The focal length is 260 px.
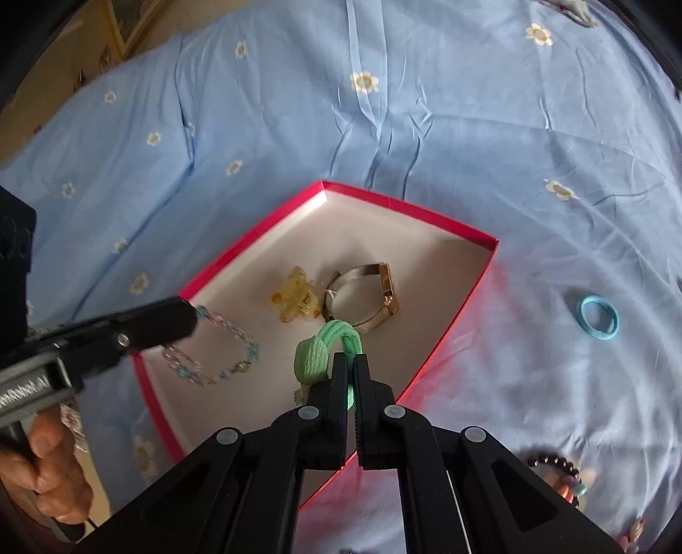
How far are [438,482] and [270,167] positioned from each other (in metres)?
0.503

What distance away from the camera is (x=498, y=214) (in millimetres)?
213

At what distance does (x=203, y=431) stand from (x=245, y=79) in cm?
62.4

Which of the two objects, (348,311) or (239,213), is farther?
(239,213)

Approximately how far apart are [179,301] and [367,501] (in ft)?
0.486

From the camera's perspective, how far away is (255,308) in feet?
0.741

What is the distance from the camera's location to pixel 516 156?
0.857 ft

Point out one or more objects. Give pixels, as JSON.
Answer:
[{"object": "green fabric hair tie", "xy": [324, 347]}, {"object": "clear-and-teal beaded bracelet", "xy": [222, 362]}]

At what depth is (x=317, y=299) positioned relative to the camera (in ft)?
0.686

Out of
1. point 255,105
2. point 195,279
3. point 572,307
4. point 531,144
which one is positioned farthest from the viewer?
point 255,105

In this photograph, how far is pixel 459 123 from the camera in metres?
0.297

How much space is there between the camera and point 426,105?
309 mm

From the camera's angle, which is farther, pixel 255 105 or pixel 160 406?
pixel 255 105

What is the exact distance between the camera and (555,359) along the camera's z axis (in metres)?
0.135

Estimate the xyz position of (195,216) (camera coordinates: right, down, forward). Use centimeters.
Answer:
(-28.1, -14.2, 41.8)

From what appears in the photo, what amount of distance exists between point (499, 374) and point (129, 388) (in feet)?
1.185

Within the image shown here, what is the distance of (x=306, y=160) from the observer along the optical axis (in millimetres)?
405

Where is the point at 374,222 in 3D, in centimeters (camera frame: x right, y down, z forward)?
(2.8, -7.2, 26.2)
